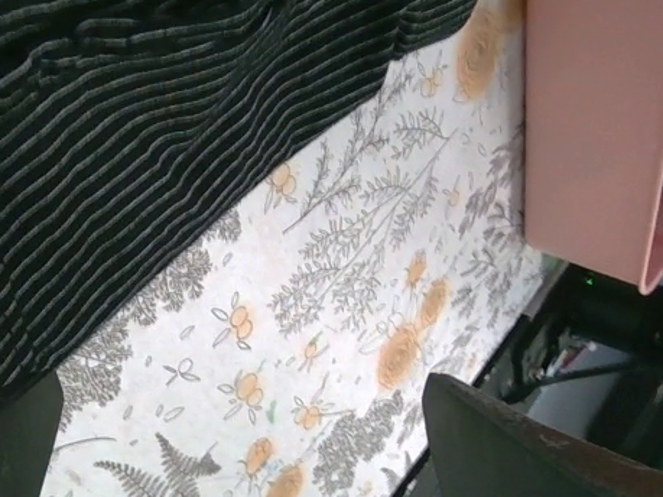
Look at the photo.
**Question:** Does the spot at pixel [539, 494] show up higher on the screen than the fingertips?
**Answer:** no

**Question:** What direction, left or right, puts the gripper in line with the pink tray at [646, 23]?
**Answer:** right

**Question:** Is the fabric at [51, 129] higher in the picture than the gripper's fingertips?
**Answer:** yes

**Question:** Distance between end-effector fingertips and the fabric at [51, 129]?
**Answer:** 82 mm

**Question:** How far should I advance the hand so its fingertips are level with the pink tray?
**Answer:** 218 mm

